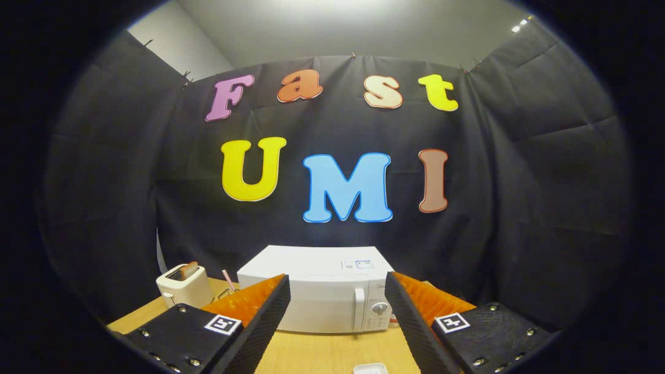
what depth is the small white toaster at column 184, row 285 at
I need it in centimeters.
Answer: Around 40 centimeters.
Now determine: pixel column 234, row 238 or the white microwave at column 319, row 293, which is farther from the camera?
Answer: That would be pixel column 234, row 238.
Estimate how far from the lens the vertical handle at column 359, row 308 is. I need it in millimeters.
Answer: The vertical handle at column 359, row 308 sits about 402 millimeters away.
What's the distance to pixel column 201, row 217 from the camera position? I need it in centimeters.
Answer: Its depth is about 77 centimeters.
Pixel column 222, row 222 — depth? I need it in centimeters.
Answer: It's 77 centimeters away.
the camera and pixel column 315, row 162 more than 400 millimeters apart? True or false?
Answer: true
